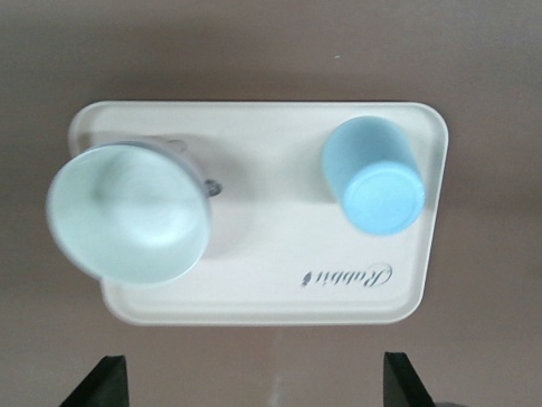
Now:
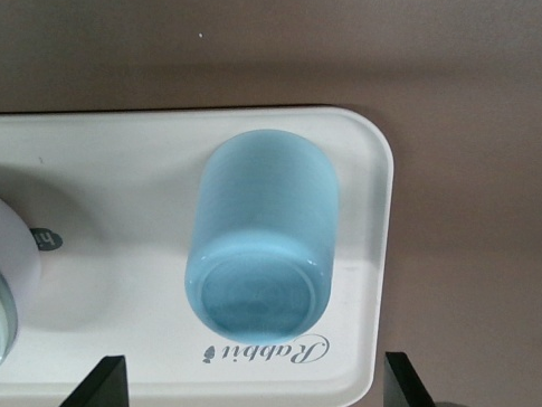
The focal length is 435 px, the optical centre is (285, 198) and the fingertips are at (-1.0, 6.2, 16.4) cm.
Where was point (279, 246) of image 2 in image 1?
[403, 171]
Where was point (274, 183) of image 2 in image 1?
[384, 142]
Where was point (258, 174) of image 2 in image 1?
[373, 138]
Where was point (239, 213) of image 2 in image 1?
[375, 154]
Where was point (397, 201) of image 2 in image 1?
[448, 166]
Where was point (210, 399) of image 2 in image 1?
[303, 315]
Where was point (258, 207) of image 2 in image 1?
[385, 151]
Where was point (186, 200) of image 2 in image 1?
[311, 162]
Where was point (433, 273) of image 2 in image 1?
[466, 220]
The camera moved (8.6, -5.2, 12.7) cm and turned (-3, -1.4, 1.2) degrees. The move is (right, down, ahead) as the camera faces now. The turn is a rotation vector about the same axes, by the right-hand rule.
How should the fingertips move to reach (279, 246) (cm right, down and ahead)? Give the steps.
In image 1: (403, 171)
Lens distortion: small
Corrected for the turn = (403, 171) rotated by (3, 1.4, -1.2) degrees = (414, 145)
Disparity in x = 414 - 279 = 135 px
Pixels from centre = 414 - 285 = 129 px
Depth = (focal length · move right - pixels from centre · move ahead) / disparity = (435 · 8.6 - 129 · 12.7) / 135 = (3741 - 1638.3) / 135 = 2102.7 / 135 = 15.6 cm
Right of the camera = (x - centre x) · depth / focal length = (279 - 285) · 15.6 / 435 = -0.2 cm
Down from the camera = (y - centre y) · depth / focal length = (246 - 198) · 15.6 / 435 = 1.7 cm
From the fingertips = (right, down, depth) - fingertips = (-0.2, 1.7, 15.6) - (-1.0, 6.2, 16.4) = (0.8, -4.5, -0.8) cm
Between the fingers? no
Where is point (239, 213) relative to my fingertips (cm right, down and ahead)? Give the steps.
In image 1: (375, 154)
Lens distortion: small
Corrected for the turn = (375, 154) rotated by (3, 1.4, -1.2) degrees = (386, 129)
Disparity in x = 386 - 239 = 147 px
Pixels from centre = 386 - 285 = 101 px
Depth = (focal length · move right - pixels from centre · move ahead) / disparity = (435 · 8.6 - 101 · 12.7) / 147 = (3741 - 1282.7) / 147 = 2458.3 / 147 = 16.7 cm
Right of the camera = (x - centre x) · depth / focal length = (239 - 285) · 16.7 / 435 = -1.8 cm
Down from the camera = (y - centre y) · depth / focal length = (213 - 198) · 16.7 / 435 = 0.6 cm
From the fingertips = (right, down, depth) - fingertips = (-1.8, 0.6, 16.7) - (-1.0, 6.2, 16.4) = (-0.8, -5.6, 0.3) cm
Between the fingers? no
